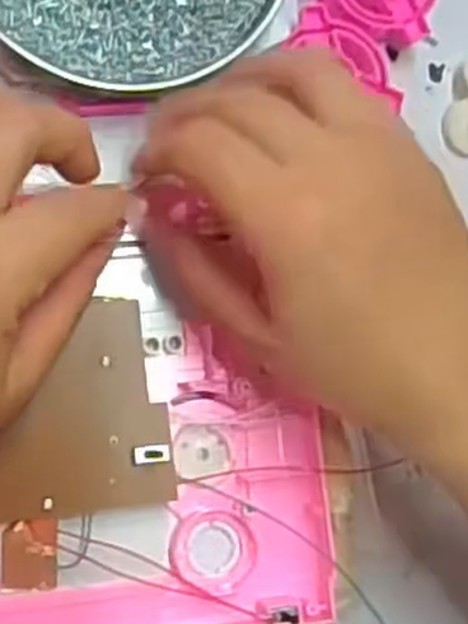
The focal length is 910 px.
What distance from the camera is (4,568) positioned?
0.310 m

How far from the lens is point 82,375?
0.317 m

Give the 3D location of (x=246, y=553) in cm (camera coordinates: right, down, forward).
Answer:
(0.4, 8.8, 33.0)

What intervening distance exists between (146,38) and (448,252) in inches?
6.09

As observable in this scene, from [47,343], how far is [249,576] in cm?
11.7

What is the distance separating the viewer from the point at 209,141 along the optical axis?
11.23 inches

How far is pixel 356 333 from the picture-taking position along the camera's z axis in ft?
0.901

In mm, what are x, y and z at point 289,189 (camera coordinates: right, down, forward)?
(16, -36, 271)

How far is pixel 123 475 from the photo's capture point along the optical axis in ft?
1.035

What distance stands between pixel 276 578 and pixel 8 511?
100 millimetres

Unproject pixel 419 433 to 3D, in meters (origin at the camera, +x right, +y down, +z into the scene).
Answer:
(0.056, 0.037, 0.284)

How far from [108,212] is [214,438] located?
98 mm

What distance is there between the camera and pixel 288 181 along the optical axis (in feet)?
0.895

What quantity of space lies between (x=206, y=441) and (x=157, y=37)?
0.161 meters

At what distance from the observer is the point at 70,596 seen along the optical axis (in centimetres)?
31.7

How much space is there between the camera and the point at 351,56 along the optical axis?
38.0cm

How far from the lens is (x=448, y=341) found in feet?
0.927
